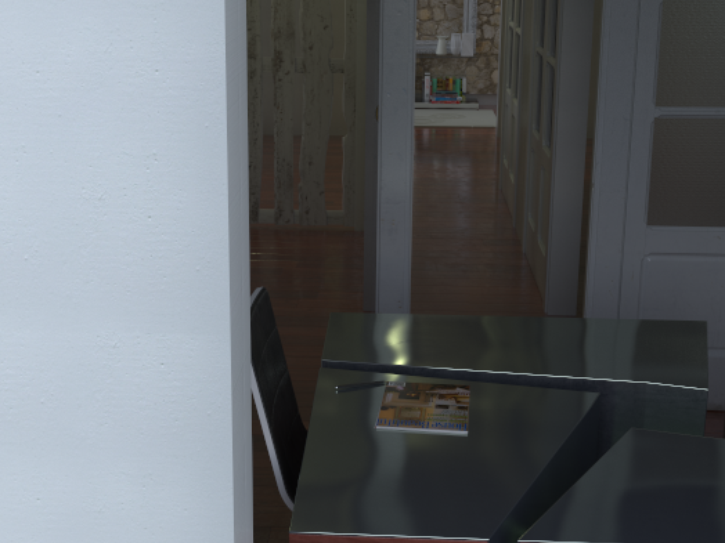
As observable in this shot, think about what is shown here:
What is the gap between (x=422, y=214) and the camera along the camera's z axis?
804 cm

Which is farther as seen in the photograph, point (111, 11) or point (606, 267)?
point (606, 267)

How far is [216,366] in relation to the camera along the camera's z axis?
1.80 meters

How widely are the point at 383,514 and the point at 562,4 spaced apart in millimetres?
3656

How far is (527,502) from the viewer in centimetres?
268

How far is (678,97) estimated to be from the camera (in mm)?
4546

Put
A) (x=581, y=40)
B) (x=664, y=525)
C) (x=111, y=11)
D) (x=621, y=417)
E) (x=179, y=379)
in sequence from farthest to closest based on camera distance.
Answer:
(x=581, y=40) > (x=621, y=417) > (x=664, y=525) > (x=179, y=379) > (x=111, y=11)

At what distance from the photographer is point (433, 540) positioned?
2.45m

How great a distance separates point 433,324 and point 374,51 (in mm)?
2284

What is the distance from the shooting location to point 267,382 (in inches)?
118

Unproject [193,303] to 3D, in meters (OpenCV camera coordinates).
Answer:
(-0.25, 0.05, 1.78)

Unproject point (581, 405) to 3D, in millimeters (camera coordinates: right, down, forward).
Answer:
(551, 338, 3131)

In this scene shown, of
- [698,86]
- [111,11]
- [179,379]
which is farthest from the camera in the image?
[698,86]

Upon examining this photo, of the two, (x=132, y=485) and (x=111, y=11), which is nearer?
(x=111, y=11)

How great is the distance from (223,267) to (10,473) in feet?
1.56

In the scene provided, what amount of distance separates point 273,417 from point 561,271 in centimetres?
324

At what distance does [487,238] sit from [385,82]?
3.05m

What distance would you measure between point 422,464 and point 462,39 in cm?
1006

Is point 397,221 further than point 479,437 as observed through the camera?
Yes

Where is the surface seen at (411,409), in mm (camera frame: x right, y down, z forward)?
(121, 344, 3068)

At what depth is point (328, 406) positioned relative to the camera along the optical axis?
309cm

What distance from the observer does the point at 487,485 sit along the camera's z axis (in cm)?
268

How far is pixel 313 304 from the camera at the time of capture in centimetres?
613
